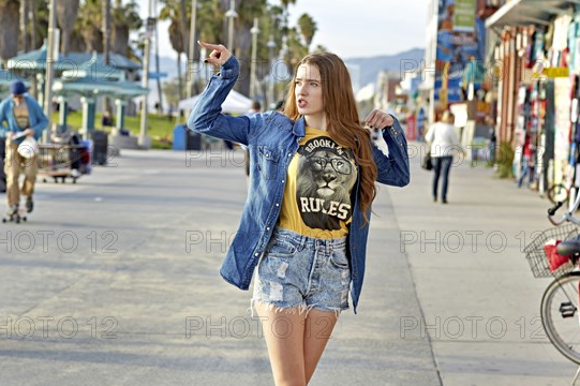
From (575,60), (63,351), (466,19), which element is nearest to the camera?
(63,351)

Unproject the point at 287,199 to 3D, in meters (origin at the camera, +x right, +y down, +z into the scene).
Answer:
(-0.01, 0.03, 4.43)

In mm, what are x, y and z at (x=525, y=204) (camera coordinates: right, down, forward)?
(4298, 205, 19953)

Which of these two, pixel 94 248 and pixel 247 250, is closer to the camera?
pixel 247 250

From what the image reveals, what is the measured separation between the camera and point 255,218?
4.43 meters

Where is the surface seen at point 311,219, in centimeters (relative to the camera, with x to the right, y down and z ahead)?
(9, 10, 436)

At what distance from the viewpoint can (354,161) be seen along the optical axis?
447 centimetres

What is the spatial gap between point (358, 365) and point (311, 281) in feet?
8.62

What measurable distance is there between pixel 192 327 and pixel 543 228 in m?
8.80

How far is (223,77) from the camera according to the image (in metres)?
4.46

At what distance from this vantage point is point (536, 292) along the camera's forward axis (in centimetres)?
981

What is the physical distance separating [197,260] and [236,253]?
7066mm

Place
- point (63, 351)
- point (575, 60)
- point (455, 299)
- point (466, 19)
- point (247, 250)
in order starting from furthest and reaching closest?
point (466, 19) > point (575, 60) > point (455, 299) > point (63, 351) > point (247, 250)

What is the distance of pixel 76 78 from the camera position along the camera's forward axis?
112 feet

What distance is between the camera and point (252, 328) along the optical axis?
316 inches

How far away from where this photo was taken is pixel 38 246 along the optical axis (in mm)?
11990

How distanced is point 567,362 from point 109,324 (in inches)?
126

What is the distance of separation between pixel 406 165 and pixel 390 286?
5.39 m

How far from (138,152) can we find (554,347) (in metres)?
34.2

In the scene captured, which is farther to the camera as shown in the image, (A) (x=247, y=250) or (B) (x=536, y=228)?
(B) (x=536, y=228)

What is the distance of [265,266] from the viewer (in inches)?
173

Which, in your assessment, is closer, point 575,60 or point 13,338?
point 13,338

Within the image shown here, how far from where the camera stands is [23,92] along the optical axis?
14.2 meters
